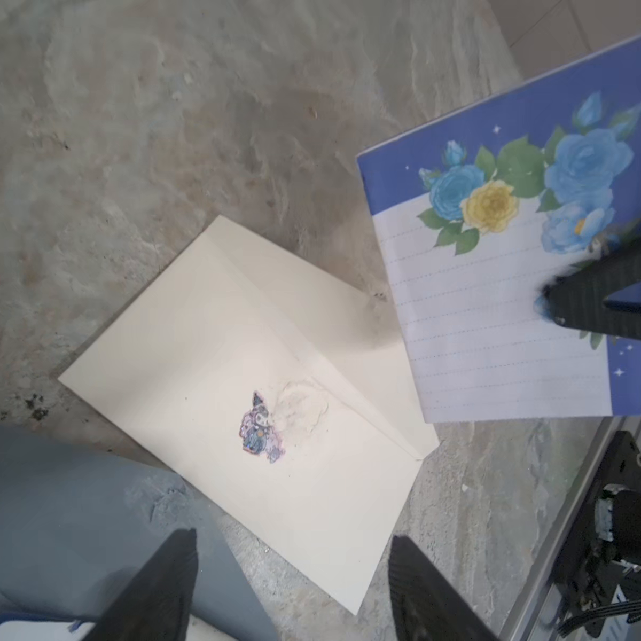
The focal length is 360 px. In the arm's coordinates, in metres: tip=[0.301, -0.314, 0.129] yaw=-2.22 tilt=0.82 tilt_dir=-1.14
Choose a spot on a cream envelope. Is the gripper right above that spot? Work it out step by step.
Cream envelope: at (249, 341)
Spot straight below the gripper: (193, 491)
Gap right in the picture: about 0.030 m
Gap up in the picture: about 0.080 m
Picture right, in the arm's axes = (cos(yaw), sin(yaw)) = (cos(-2.22), sin(-2.22)) = (-0.605, -0.797)
Picture up, in the arm's axes = (-sin(yaw), cos(yaw)) = (0.797, -0.605)
Move = gap right * picture right + gap up * picture up = 0.030 * (-0.605, -0.797) + 0.080 * (0.797, -0.605) = (0.046, -0.072) m
Target = tip + move = (0.301, -0.314) + (0.046, -0.072) = (0.347, -0.386) m
Length of the move = sqrt(0.046^2 + (-0.072)^2) = 0.085 m
Lined up (within 0.02 m)? 0.085 >= 0.02, so no
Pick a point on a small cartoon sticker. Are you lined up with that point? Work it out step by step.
Small cartoon sticker: at (259, 435)
Spot straight below the gripper: (193, 491)
Gap right in the picture: about 0.039 m
Gap up in the picture: about 0.027 m
Picture right, in the arm's axes = (cos(yaw), sin(yaw)) = (cos(-2.22), sin(-2.22)) = (-0.605, -0.797)
Picture up, in the arm's axes = (-sin(yaw), cos(yaw)) = (0.797, -0.605)
Move = gap right * picture right + gap up * picture up = 0.039 * (-0.605, -0.797) + 0.027 * (0.797, -0.605) = (-0.002, -0.047) m
Target = tip + move = (0.301, -0.314) + (-0.002, -0.047) = (0.299, -0.361) m
Length of the move = sqrt((-0.002)^2 + (-0.047)^2) = 0.047 m
Lined up (within 0.02 m)? 0.047 >= 0.02, so no
